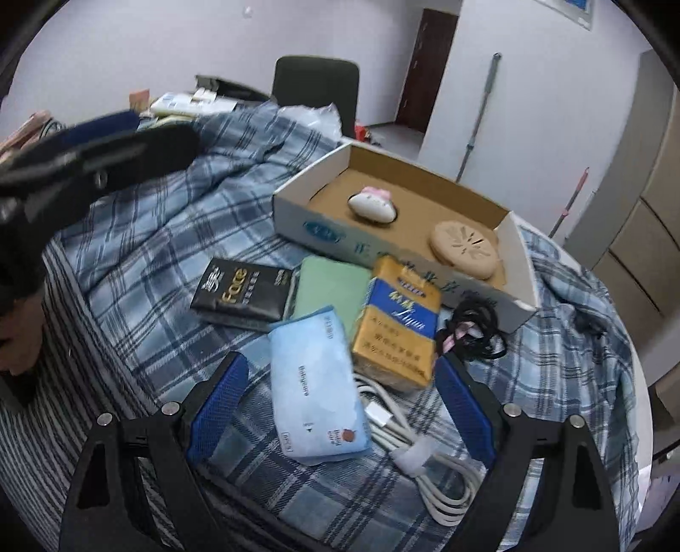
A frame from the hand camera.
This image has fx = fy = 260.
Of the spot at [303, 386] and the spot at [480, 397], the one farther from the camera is the spot at [303, 386].
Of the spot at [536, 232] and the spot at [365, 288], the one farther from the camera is the spot at [536, 232].
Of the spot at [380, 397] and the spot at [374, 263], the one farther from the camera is the spot at [374, 263].
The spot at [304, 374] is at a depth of 120 millimetres.
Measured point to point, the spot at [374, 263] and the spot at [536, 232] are 386 millimetres apart.
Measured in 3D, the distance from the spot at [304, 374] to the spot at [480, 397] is 80 millimetres.
